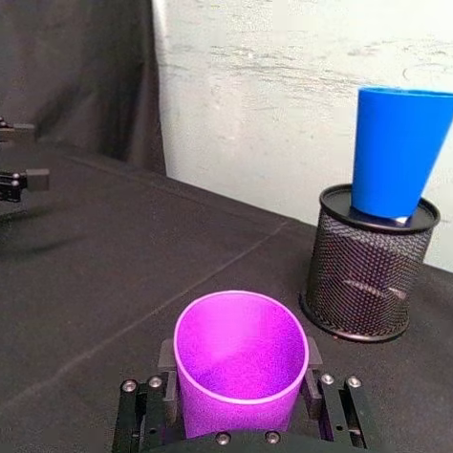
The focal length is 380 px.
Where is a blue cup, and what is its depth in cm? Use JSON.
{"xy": [403, 123], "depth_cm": 22.7}
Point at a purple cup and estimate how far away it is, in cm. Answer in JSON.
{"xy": [240, 343], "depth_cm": 17.1}
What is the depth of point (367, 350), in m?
0.28
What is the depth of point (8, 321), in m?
0.29
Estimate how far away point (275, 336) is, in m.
0.16
